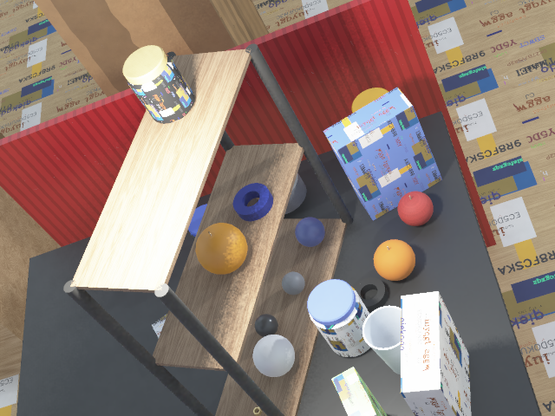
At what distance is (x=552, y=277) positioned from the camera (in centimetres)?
231.2

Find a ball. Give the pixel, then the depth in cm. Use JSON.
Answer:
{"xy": [266, 325], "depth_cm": 164.1}

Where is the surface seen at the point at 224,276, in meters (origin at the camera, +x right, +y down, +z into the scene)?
(-0.086, 0.110, 1.487)

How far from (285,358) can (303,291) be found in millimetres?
172

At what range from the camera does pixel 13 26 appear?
4.02m

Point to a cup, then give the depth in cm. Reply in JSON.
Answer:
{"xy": [385, 334], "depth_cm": 153.1}

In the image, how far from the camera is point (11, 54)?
3893mm

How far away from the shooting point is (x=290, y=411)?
156.6cm

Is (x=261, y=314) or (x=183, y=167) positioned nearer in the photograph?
(x=183, y=167)

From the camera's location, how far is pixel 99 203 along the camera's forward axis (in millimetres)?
2140

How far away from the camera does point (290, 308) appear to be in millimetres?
1691

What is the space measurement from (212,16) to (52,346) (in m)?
1.10

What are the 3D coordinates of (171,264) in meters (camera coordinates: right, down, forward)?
(-0.141, 0.076, 1.222)

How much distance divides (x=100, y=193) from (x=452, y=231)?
0.86 meters

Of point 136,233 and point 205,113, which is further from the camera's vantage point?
point 205,113

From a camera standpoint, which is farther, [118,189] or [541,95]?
[541,95]

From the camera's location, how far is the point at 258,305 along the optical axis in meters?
1.72

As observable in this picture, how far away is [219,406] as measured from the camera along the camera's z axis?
1624 millimetres

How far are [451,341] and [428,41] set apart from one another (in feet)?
5.80
